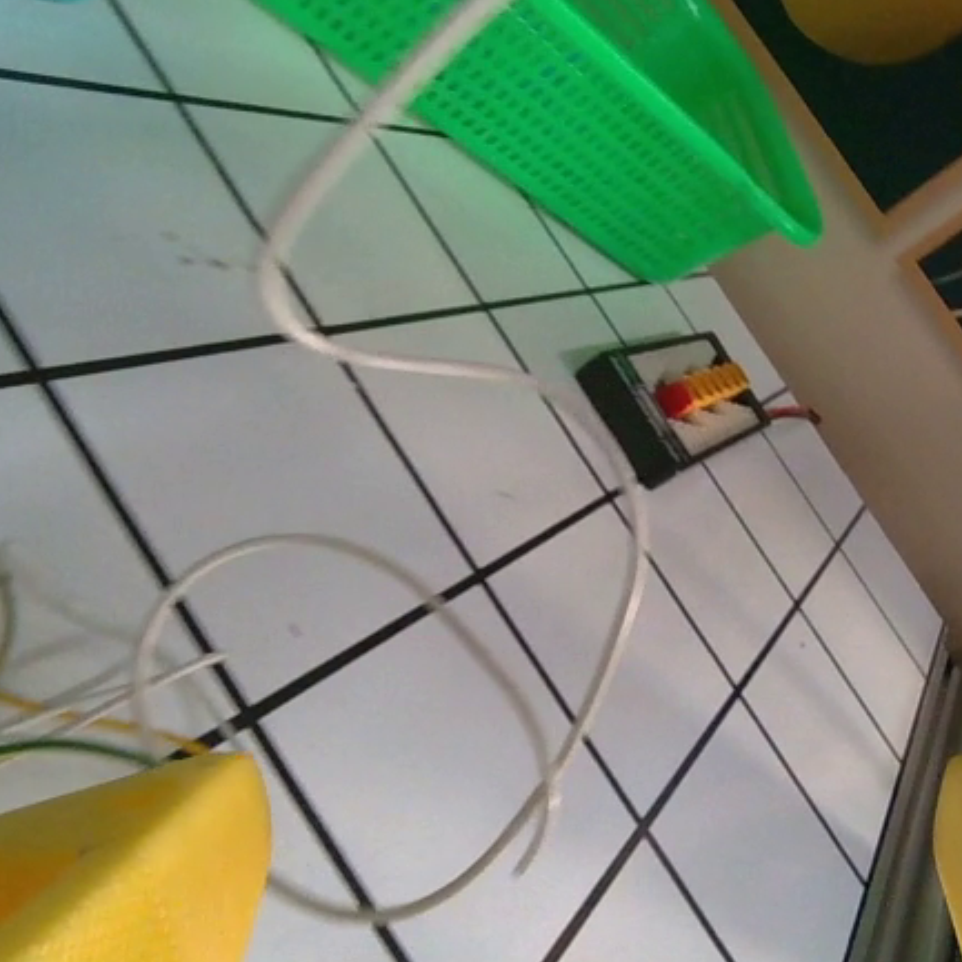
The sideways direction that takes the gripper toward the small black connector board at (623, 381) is right.
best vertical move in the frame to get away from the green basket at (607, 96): down
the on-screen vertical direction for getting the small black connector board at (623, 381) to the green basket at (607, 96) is up
